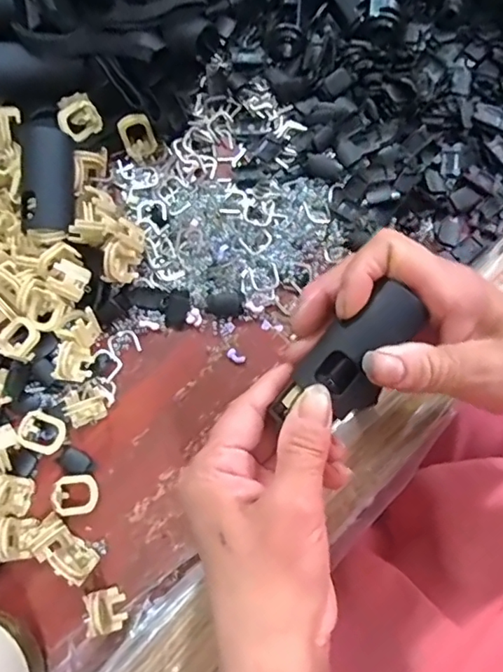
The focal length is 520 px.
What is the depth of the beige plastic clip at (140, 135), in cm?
34.8
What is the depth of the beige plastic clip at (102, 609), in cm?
27.6
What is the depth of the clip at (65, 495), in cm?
29.8
